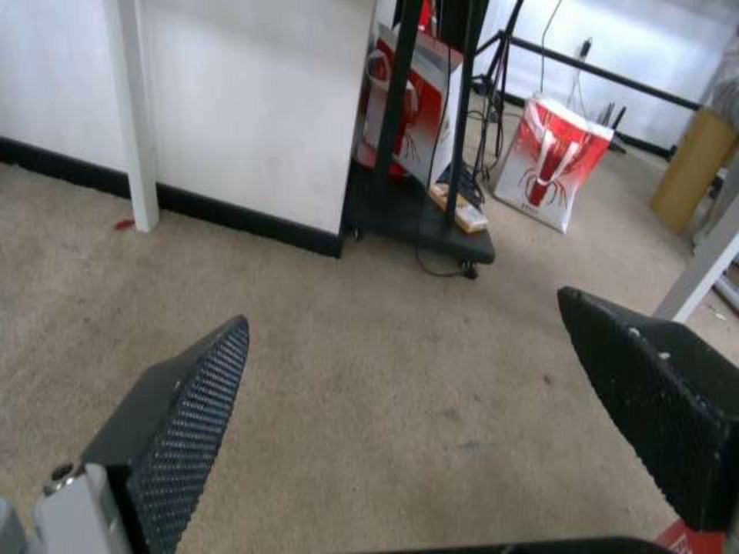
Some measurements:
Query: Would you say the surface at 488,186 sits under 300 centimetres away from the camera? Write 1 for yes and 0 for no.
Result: 1
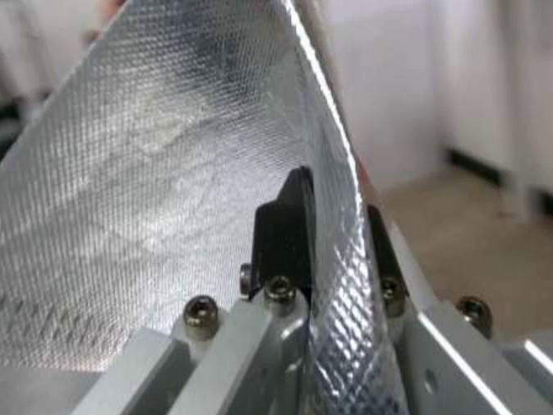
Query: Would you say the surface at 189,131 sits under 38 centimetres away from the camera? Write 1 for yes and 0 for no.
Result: 1
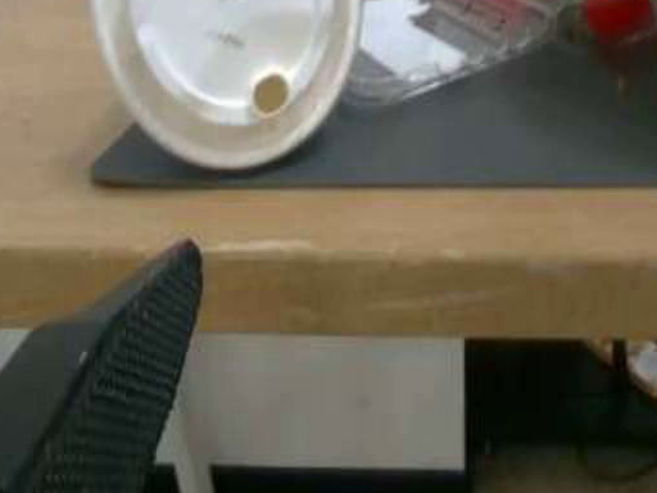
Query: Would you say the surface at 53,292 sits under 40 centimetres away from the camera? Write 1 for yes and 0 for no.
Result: 1
